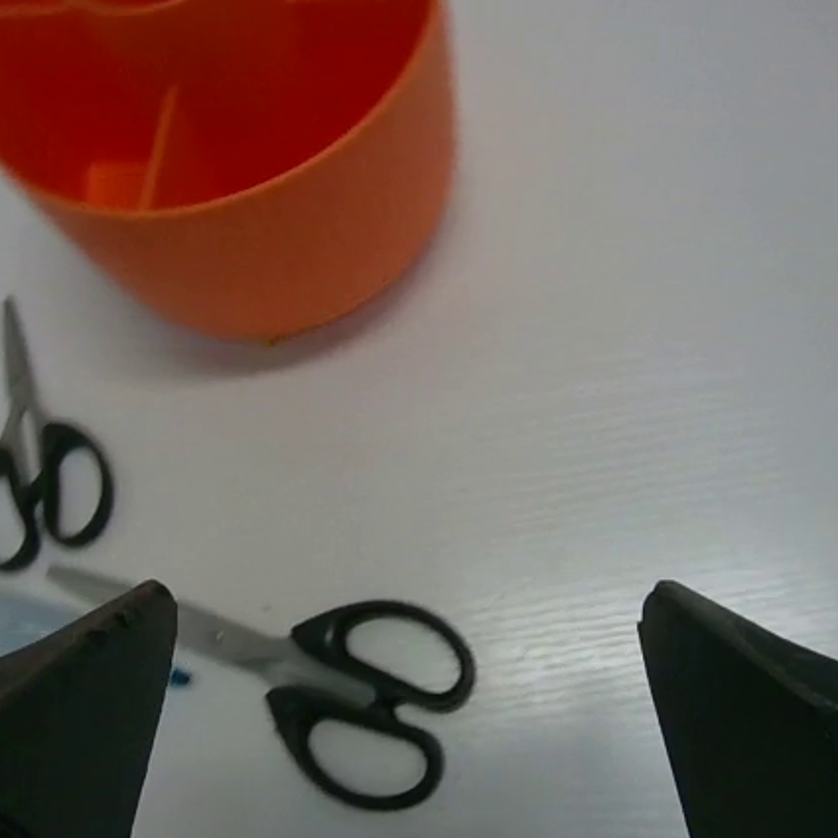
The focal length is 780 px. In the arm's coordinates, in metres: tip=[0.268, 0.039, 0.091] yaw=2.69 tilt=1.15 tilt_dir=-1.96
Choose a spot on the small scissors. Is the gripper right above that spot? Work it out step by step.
Small scissors: pixel (312, 671)
Where the gripper would land: (456, 647)
Error right in the image ~ -0.047 m
Error up in the image ~ -0.006 m
Image right, in the arm's axes = (cos(yaw), sin(yaw)) = (cos(2.69), sin(2.69)) = (-0.900, 0.436)
Image up, in the arm's axes = (-sin(yaw), cos(yaw)) = (-0.436, -0.900)
Move = error right * image right + error up * image up = -0.047 * (-0.900, 0.436) + (-0.006) * (-0.436, -0.900) = (0.045, -0.015) m
Goal = tip + move = (0.268, 0.039) + (0.045, -0.015) = (0.313, 0.024) m
Length of the move = sqrt(0.045**2 + (-0.015)**2) = 0.047 m
Lined up (within 0.02 m)? 0.047 >= 0.02, so no
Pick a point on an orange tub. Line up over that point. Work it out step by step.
Orange tub: pixel (245, 156)
Where the gripper would land: (456, 647)
Error right in the image ~ -0.057 m
Error up in the image ~ 0.149 m
Image right, in the arm's axes = (cos(yaw), sin(yaw)) = (cos(2.69), sin(2.69)) = (-0.900, 0.436)
Image up, in the arm's axes = (-sin(yaw), cos(yaw)) = (-0.436, -0.900)
Move = error right * image right + error up * image up = -0.057 * (-0.900, 0.436) + 0.149 * (-0.436, -0.900) = (-0.014, -0.159) m
Goal = tip + move = (0.268, 0.039) + (-0.014, -0.159) = (0.254, -0.120) m
Length of the move = sqrt((-0.014)**2 + (-0.159)**2) = 0.160 m
Lined up already (within 0.02 m)? 0.160 >= 0.02, so no
